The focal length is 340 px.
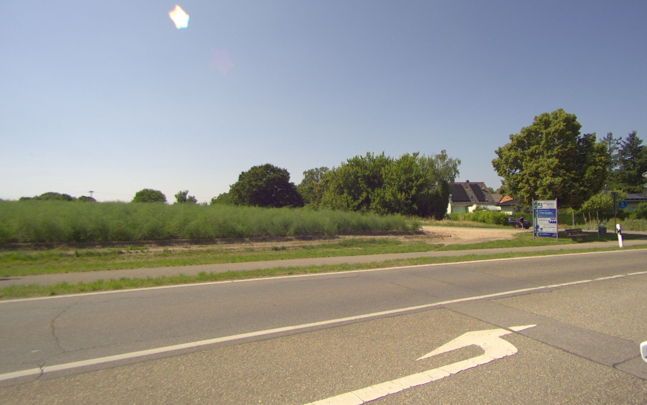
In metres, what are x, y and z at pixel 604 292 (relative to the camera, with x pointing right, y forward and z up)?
(5.29, 6.46, -1.63)

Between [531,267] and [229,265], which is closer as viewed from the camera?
[531,267]

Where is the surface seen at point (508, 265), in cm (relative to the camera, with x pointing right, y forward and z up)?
(499, 926, -164)

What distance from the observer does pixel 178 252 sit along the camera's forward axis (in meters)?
14.6

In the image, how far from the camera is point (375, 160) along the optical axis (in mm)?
65128

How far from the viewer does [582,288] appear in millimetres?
6718

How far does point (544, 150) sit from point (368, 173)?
38317mm

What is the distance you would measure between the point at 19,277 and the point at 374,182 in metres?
60.4

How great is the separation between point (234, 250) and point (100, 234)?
19.9ft

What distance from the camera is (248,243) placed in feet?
56.0

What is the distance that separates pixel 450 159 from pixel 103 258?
5511 centimetres

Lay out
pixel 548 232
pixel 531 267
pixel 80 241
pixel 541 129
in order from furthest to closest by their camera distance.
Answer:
pixel 541 129
pixel 548 232
pixel 80 241
pixel 531 267

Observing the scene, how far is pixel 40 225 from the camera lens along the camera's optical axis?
14553 mm

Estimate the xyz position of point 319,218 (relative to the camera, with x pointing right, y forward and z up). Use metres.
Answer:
(-0.24, 20.74, -0.94)

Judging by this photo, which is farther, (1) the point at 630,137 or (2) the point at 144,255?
(1) the point at 630,137

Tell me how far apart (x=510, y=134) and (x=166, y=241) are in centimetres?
2790

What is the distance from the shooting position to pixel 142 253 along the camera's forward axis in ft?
45.9

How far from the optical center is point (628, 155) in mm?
77543

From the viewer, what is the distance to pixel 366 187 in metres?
65.0

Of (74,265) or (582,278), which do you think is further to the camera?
(74,265)

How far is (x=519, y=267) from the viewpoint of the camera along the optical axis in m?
9.18

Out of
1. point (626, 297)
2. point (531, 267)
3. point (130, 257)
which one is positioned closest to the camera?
point (626, 297)

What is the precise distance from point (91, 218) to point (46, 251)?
2.72 meters
